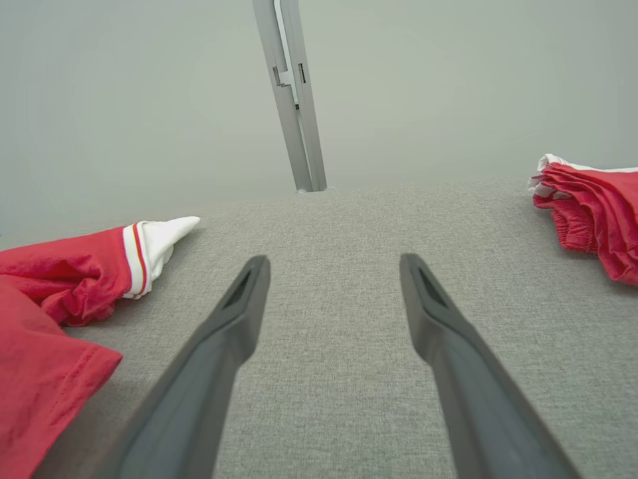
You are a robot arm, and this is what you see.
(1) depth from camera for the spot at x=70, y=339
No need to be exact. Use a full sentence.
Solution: By my estimate, the spot at x=70, y=339 is 7 inches from the camera.
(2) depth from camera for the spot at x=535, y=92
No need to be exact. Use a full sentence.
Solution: By my estimate, the spot at x=535, y=92 is 24 inches from the camera.
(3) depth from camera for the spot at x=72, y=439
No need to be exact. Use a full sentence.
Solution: By my estimate, the spot at x=72, y=439 is 8 inches from the camera.
